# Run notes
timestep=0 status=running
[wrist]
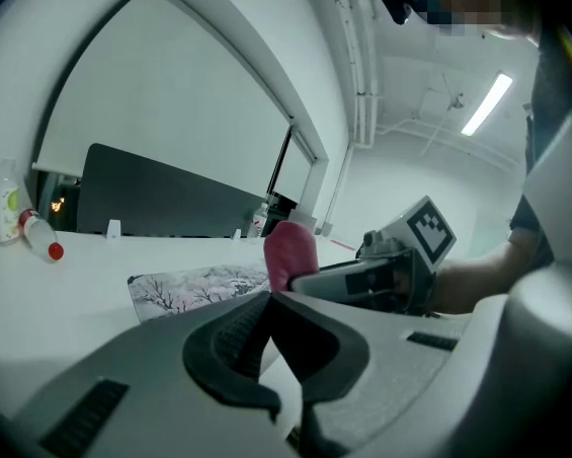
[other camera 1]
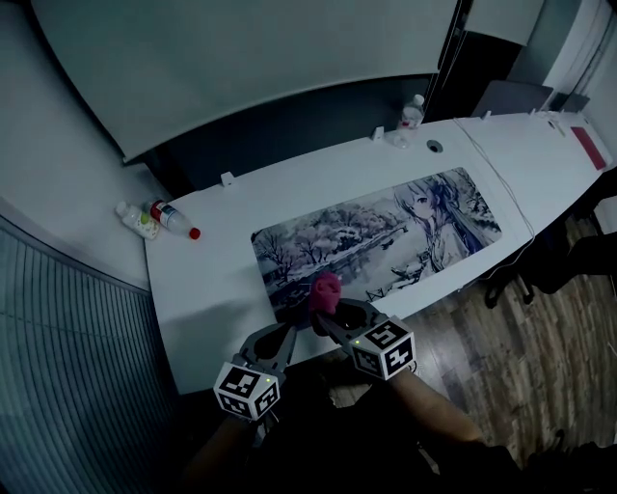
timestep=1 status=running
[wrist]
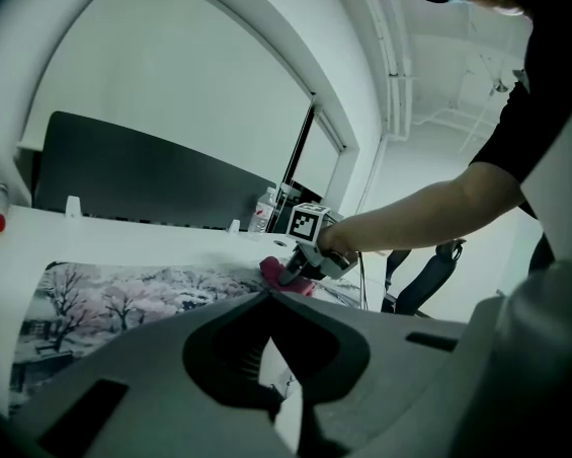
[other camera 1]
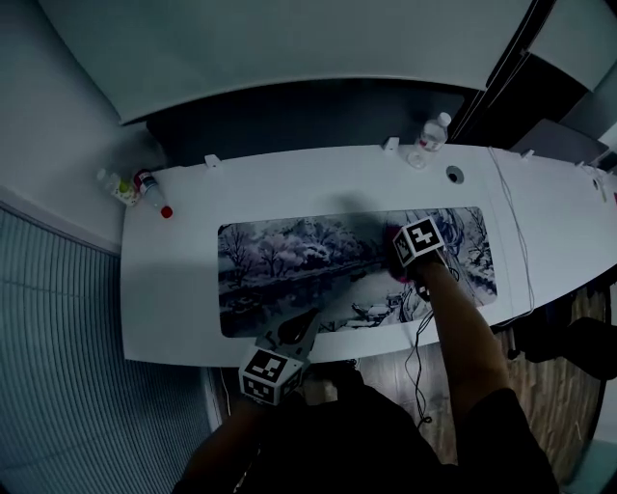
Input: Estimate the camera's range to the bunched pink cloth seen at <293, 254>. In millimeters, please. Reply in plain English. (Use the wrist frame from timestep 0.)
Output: Looks like 164 mm.
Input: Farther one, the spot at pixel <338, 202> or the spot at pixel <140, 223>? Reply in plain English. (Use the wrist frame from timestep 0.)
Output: The more distant is the spot at pixel <338, 202>.
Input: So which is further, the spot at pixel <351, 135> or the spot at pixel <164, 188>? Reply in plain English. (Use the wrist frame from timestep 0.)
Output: The more distant is the spot at pixel <351, 135>.
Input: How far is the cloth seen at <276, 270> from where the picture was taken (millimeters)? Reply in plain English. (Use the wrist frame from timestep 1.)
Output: Close to 367 mm.
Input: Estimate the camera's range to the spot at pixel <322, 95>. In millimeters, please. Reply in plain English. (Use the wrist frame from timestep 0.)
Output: Approximately 1156 mm.
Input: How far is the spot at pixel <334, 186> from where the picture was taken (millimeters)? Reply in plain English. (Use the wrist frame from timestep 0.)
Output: Estimated at 2638 mm.
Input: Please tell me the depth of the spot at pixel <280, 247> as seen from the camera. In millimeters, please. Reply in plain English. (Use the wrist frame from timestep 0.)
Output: It's roughly 166 mm from the lens.
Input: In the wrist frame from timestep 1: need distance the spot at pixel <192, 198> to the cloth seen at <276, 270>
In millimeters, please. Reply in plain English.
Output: Just about 334 mm.
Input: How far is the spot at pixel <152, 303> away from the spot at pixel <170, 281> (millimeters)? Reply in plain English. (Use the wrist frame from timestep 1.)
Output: Straight line: 63 mm.
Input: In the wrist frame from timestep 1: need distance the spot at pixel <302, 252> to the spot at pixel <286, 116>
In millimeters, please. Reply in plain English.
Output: It's about 866 mm.
